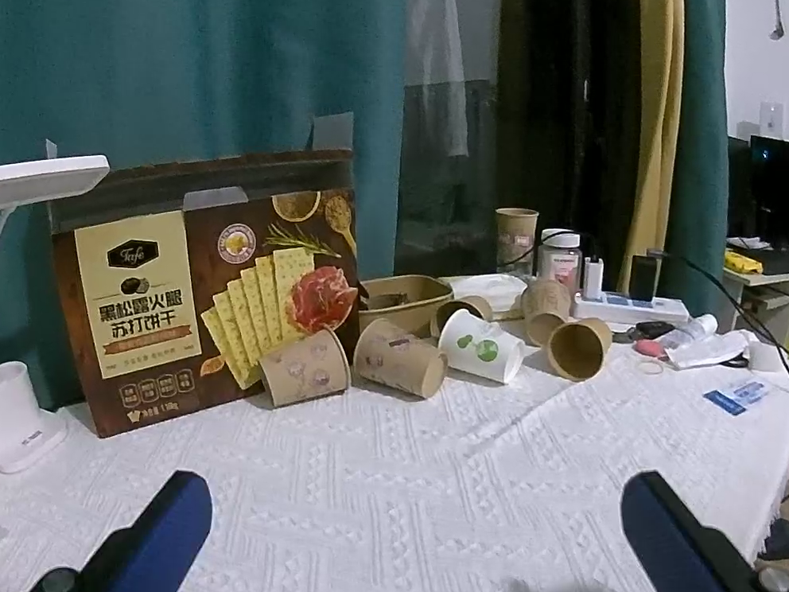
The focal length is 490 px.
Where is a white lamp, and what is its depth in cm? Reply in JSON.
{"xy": [11, 431], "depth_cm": 37.3}
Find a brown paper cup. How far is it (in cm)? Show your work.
Pixel: (390, 356)
Endpoints: (357, 343), (445, 372)
Apparent size = √((445 − 357)² + (372 − 343)²) = 93 px
Physical size ≈ 10.1 cm
Depth = focal length × physical size / apparent size = 490 × 10.1 / 93 = 53.2 cm
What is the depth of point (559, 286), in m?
0.683
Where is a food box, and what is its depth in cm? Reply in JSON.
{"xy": [192, 270], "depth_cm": 44.6}
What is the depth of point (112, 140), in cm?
44.2
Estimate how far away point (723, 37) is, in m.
0.999
